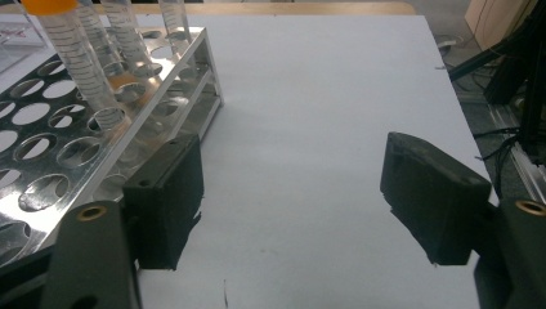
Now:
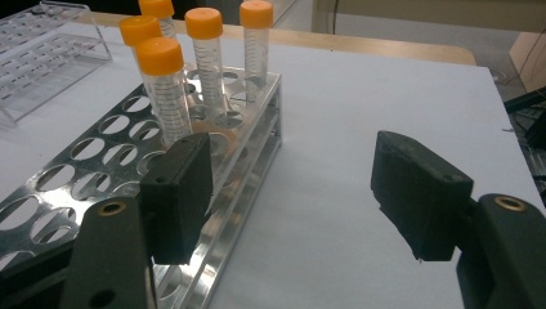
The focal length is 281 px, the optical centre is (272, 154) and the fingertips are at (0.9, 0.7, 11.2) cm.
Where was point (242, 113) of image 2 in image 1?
[163, 64]
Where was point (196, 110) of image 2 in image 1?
[114, 66]
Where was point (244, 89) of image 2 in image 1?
[166, 44]
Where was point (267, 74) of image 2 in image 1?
[189, 28]
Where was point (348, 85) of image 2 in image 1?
[290, 44]
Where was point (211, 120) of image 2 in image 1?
[130, 73]
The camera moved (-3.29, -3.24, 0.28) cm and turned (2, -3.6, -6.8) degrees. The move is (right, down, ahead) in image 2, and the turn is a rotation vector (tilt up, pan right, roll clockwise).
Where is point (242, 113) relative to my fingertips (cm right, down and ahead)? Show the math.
In image 1: (163, 64)
Lens distortion: small
With the camera's turn undone = (163, 64) rotated by (-2, 3.6, 6.8) degrees = (194, 66)
Shift in x = 194 - 242 = -48 px
Pixels from centre = 194 - 272 = -78 px
Depth = (focal length * move right - pixels from centre * move ahead) / shift = (281 * (-3.29) - (-78) * 0.28) / (-48) = (-924.49 - (-21.84)) / (-48) = -902.65 / (-48) = 18.8 cm
Right of the camera = (x - centre x) * depth / focal length = (242 - 272) * 18.8 / 281 = -2.0 cm
Down from the camera = (y - centre y) * depth / focal length = (113 - 154) * 18.8 / 281 = -2.7 cm
Offset = (right, down, depth) - fingertips = (-2.0, -2.7, 18.8) - (0.9, 0.7, 11.2) = (-2.9, -3.4, 7.6) cm
Would the fingertips close on that exact spot? no
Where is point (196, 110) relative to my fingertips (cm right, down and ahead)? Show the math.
In image 1: (114, 66)
Lens distortion: small
With the camera's turn undone = (114, 66) rotated by (-2, 3.6, 6.8) degrees = (148, 63)
Shift in x = 148 - 196 = -48 px
Pixels from centre = 148 - 272 = -124 px
Depth = (focal length * move right - pixels from centre * move ahead) / shift = (281 * (-3.29) - (-124) * 0.28) / (-48) = (-924.49 - (-34.72)) / (-48) = -889.77 / (-48) = 18.5 cm
Right of the camera = (x - centre x) * depth / focal length = (196 - 272) * 18.5 / 281 = -5.0 cm
Down from the camera = (y - centre y) * depth / focal length = (110 - 154) * 18.5 / 281 = -2.9 cm
Offset = (right, down, depth) - fingertips = (-5.0, -2.9, 18.5) - (0.9, 0.7, 11.2) = (-5.9, -3.6, 7.3) cm
Would the fingertips close on that exact spot? no
